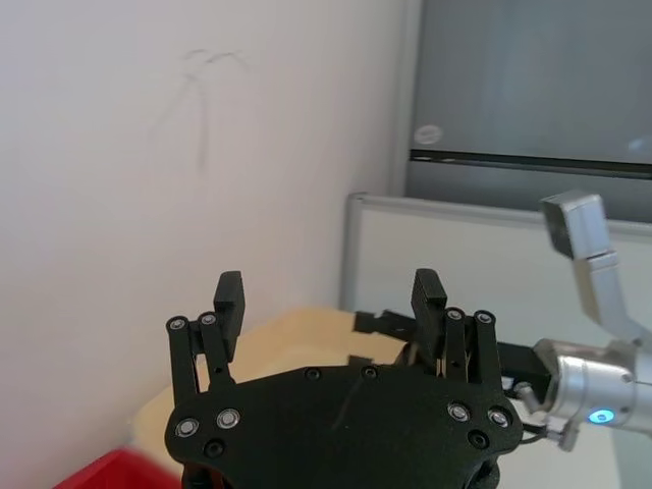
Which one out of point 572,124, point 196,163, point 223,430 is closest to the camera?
point 223,430

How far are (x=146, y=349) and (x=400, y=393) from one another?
0.470 m

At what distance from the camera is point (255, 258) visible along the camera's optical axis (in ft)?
2.238

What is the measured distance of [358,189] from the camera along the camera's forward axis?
1.021 metres

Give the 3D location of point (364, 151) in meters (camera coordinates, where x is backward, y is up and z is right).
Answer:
(-1.015, 0.240, 0.099)

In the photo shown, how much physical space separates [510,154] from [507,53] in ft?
0.829

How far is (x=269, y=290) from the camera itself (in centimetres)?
74.4

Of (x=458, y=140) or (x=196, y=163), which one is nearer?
(x=196, y=163)

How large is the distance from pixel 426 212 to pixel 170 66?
1.655ft

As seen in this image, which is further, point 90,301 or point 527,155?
point 527,155

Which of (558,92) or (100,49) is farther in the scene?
(558,92)

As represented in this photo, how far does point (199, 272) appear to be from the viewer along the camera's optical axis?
1.881 ft

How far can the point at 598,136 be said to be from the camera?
0.959 m

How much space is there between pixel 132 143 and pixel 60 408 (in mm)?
282

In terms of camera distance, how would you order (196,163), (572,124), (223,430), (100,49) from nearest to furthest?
(223,430)
(100,49)
(196,163)
(572,124)

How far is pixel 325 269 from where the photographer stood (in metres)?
0.951

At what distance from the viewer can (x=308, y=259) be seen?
85.9cm

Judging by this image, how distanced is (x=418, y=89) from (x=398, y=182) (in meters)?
0.262

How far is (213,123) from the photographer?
0.536 metres

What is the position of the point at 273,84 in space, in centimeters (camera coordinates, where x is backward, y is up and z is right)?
(-64.5, 26.1, -8.3)

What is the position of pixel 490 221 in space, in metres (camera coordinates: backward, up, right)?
(-0.727, 0.045, 0.301)

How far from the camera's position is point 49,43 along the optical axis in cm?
33.3

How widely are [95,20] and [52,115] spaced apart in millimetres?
101
